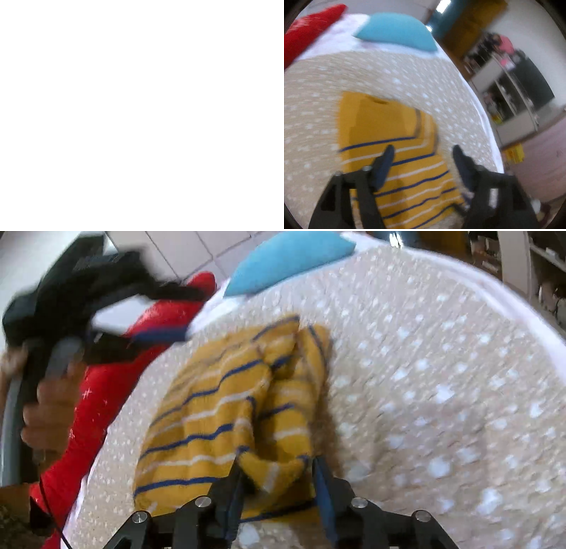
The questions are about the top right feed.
Between the spot at pixel (446, 37) and the spot at pixel (382, 65), the one more in the foreground is the spot at pixel (382, 65).
Seen from the camera, the spot at pixel (419, 91) lies at a depth of 374 millimetres.
A string stretched from the spot at pixel (382, 65) to the spot at pixel (472, 86) would measure 1879 millimetres.
